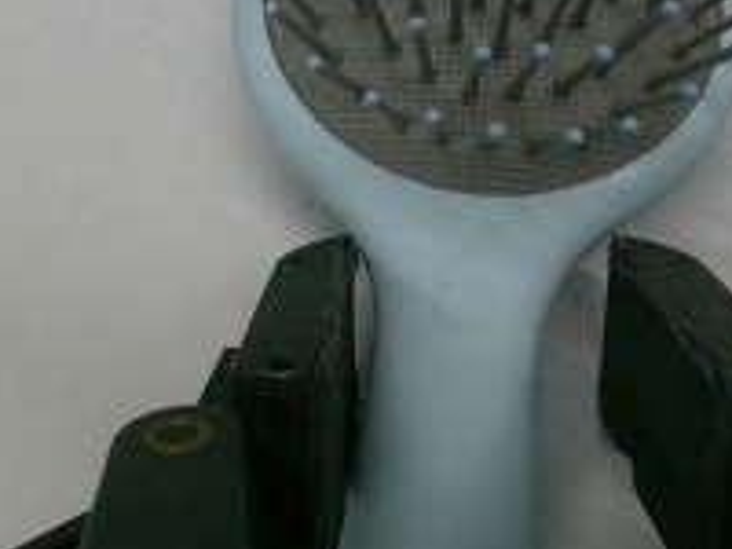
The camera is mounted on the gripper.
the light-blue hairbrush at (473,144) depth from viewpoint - 89 millimetres
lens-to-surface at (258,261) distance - 116 millimetres
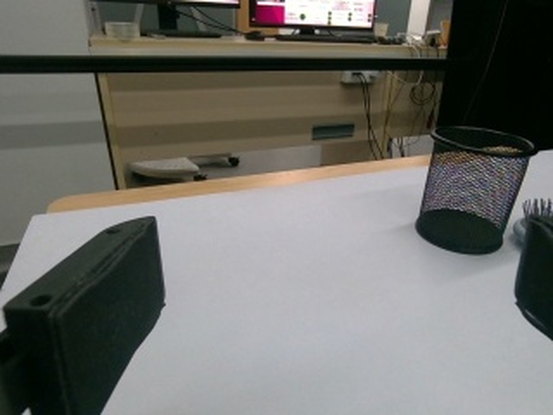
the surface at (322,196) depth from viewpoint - 447 millimetres
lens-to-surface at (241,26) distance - 1714 millimetres
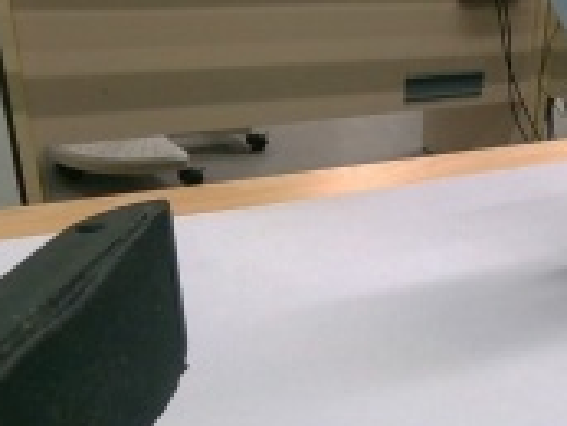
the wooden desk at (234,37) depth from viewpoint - 1474 millimetres
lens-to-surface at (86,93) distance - 1451 millimetres
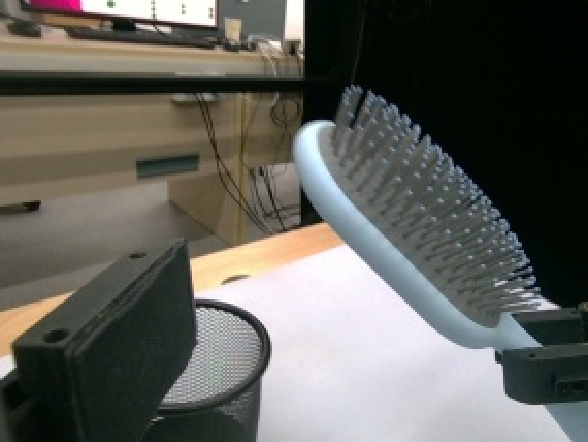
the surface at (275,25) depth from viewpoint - 5229 millimetres
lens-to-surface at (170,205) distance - 2158 millimetres
